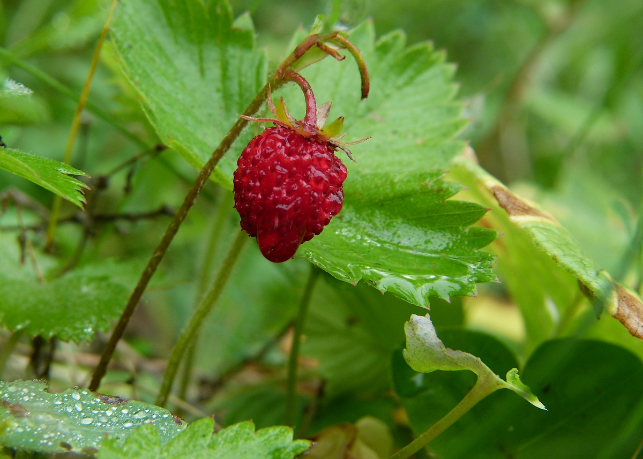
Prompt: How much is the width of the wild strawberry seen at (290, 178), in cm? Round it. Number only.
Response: 1

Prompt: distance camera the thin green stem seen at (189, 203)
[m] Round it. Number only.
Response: 0.09

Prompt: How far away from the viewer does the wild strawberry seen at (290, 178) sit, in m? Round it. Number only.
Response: 0.09

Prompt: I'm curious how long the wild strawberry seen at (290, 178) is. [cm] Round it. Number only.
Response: 2

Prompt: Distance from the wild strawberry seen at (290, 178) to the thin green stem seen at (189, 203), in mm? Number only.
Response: 12

